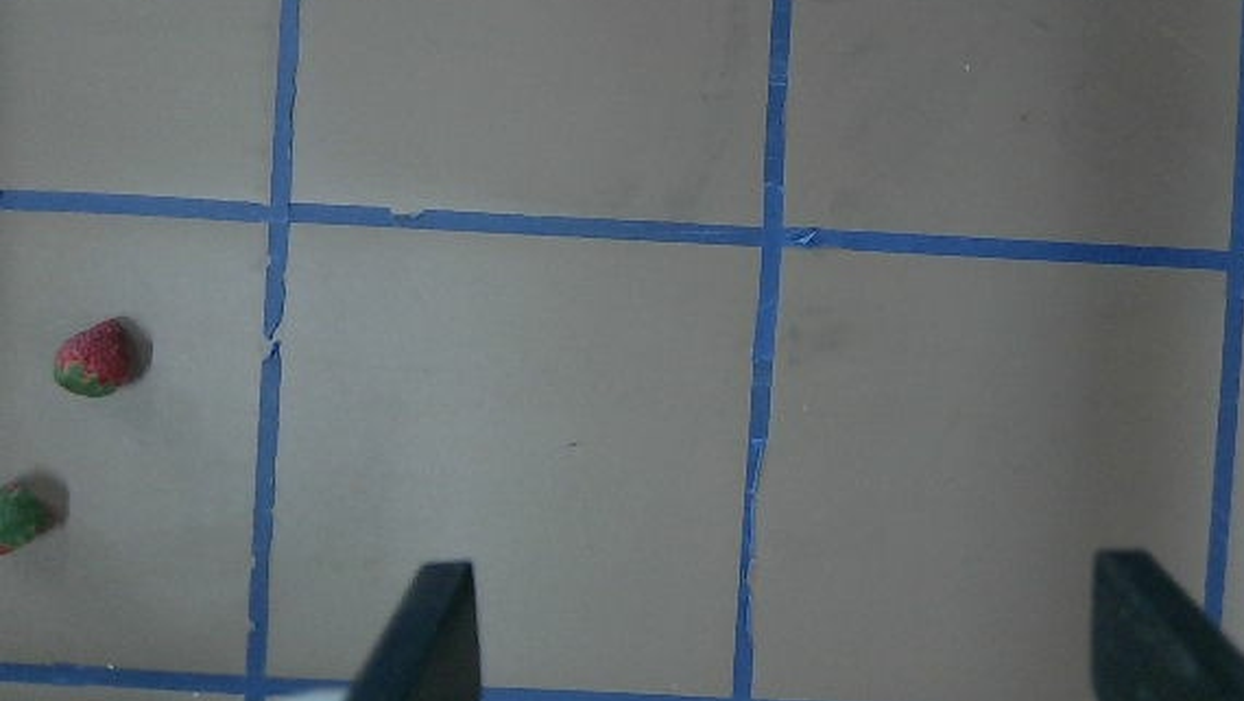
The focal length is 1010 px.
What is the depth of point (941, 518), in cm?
51.0
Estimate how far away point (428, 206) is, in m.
0.502
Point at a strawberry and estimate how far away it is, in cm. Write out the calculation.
Position in the image: (94, 363)
Edges: (80, 332), (111, 392)
Size in the image = sqrt((111 - 80)^2 + (392 - 332)^2) = 68 px
Actual size ≈ 3.2 cm
Distance from the camera = focal length * actual size / size in the image = 1010 * 3.2 / 68 = 47.5 cm
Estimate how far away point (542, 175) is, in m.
0.503
